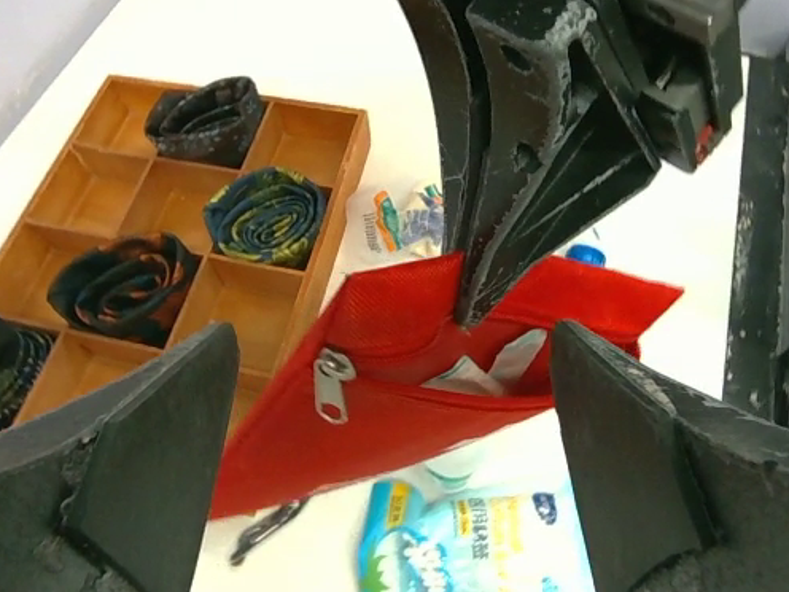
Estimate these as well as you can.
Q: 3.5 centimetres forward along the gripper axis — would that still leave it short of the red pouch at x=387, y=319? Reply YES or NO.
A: NO.
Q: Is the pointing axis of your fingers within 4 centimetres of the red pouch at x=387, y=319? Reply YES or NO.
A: YES.
